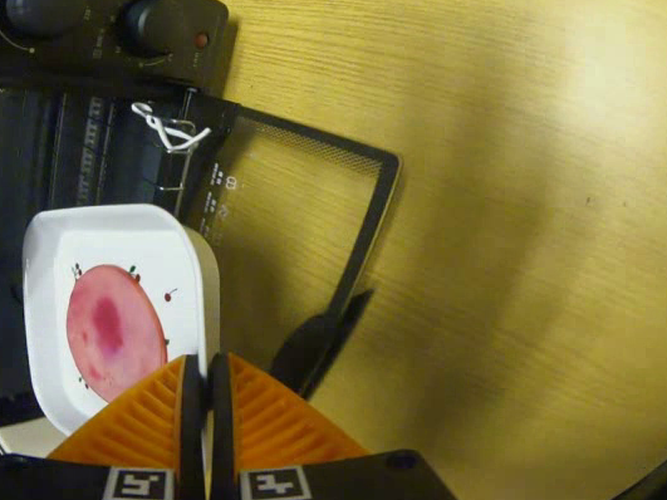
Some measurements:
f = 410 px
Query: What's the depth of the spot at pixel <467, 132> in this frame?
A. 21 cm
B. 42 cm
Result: A
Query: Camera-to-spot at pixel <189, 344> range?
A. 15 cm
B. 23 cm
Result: A
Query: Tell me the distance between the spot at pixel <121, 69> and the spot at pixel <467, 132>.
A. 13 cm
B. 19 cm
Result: B
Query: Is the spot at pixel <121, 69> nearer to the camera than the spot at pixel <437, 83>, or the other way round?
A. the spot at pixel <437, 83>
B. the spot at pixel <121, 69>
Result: B
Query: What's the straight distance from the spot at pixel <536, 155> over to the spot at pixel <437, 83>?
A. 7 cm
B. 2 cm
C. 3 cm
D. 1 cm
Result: A
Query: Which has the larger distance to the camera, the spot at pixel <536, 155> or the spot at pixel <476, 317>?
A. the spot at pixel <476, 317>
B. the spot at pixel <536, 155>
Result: A
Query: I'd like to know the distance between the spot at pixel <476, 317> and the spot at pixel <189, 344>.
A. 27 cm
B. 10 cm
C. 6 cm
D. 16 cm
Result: D
